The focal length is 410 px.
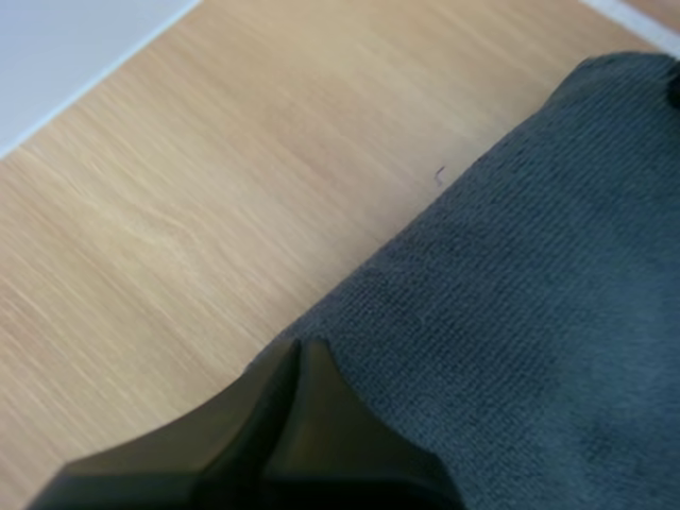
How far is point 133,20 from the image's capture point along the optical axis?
193 millimetres

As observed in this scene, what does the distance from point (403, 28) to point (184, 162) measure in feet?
0.40

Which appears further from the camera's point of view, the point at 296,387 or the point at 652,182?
the point at 652,182

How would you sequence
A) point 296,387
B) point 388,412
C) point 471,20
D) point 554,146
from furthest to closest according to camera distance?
point 471,20
point 554,146
point 388,412
point 296,387

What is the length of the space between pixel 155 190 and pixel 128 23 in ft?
0.28

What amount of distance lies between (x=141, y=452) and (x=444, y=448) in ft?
0.29

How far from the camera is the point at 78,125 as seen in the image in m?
0.18

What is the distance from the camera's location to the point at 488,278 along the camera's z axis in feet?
0.41

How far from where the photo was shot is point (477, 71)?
7.54 inches

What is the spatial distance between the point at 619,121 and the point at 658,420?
9.9cm

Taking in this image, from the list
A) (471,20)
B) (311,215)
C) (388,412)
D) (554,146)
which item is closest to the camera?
(388,412)

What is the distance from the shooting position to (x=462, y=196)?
0.14 meters

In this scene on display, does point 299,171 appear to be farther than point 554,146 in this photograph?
Yes

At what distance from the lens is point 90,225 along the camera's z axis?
17.1 centimetres

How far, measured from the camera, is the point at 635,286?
0.13 meters

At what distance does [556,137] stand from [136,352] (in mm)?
173

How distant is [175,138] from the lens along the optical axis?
7.17 inches

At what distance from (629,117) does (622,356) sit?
0.265 feet

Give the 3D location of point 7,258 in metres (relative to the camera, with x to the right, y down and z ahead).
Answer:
(-0.139, 0.003, 0.167)

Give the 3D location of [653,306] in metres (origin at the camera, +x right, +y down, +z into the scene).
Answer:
(0.099, 0.018, 0.131)

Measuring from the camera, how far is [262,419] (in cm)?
7.4

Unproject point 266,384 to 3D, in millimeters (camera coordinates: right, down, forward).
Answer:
(-17, 28, 87)
